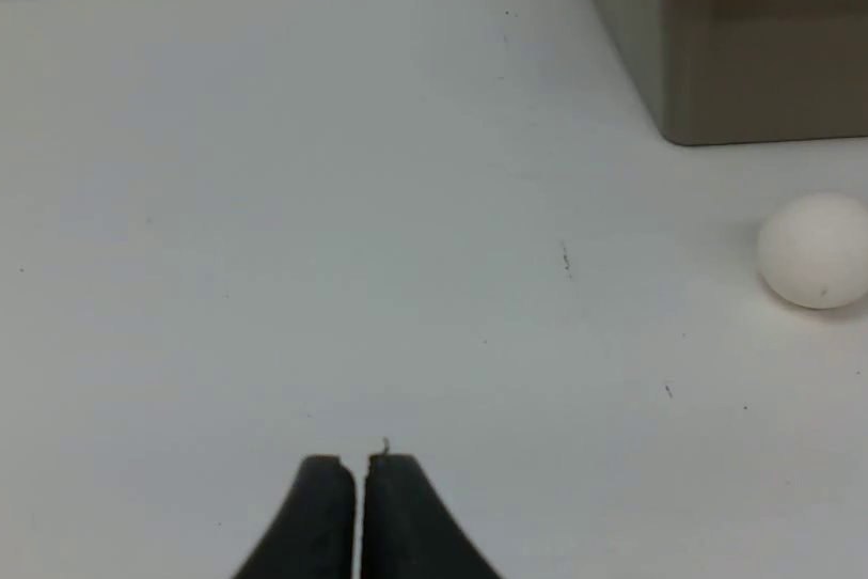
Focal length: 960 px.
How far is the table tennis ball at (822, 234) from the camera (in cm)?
32.6
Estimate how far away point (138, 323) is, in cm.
34.4
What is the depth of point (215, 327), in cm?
34.1
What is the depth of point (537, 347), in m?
0.329
